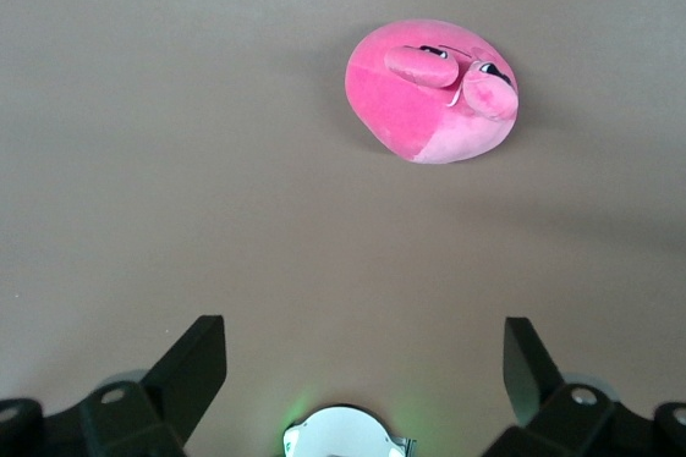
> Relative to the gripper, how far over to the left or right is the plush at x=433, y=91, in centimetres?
Looks like 4.4 cm right.
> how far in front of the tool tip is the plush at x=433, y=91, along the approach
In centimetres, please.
About 27.1 cm, forward only.
